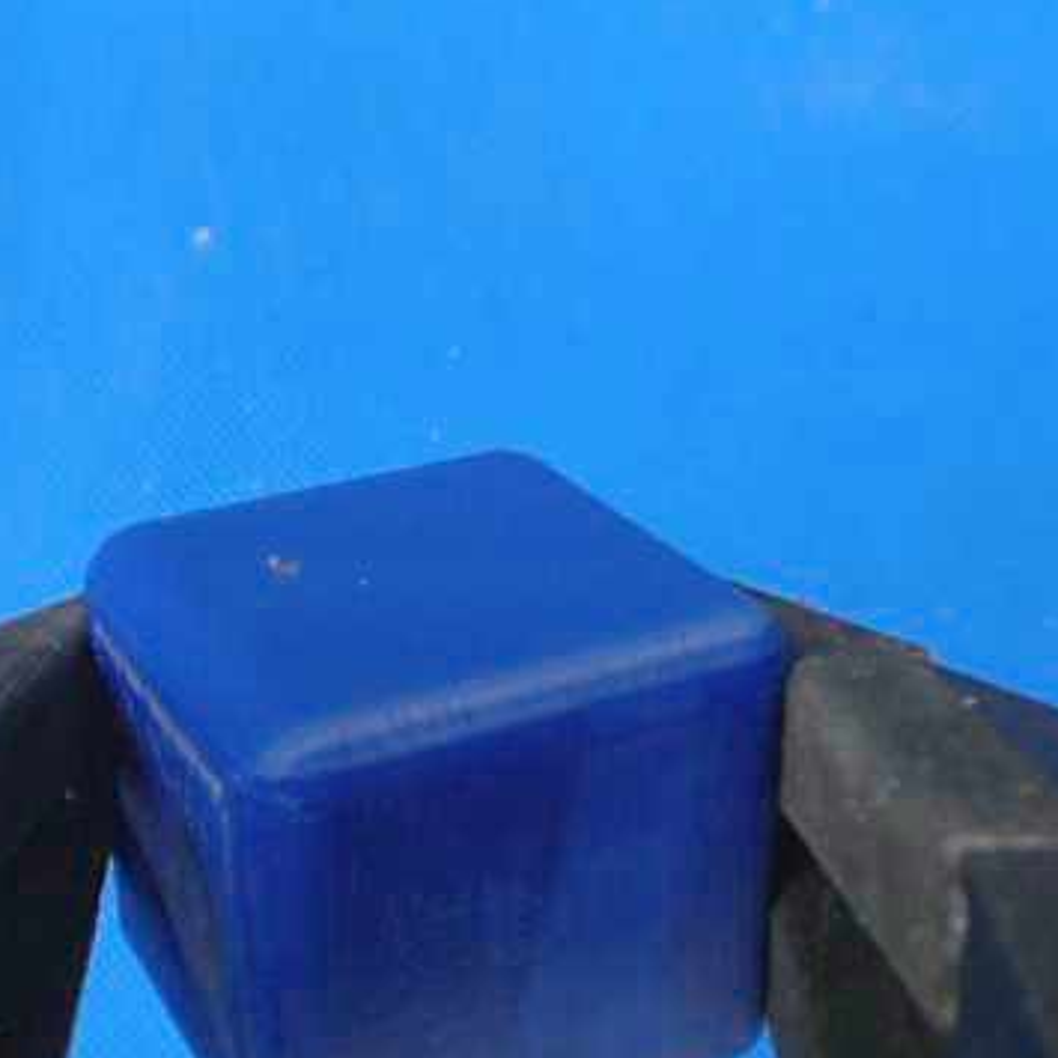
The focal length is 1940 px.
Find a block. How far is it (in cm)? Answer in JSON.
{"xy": [451, 779], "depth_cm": 10.7}
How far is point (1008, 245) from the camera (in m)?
0.27
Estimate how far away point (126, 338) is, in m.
0.26
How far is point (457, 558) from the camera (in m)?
0.13
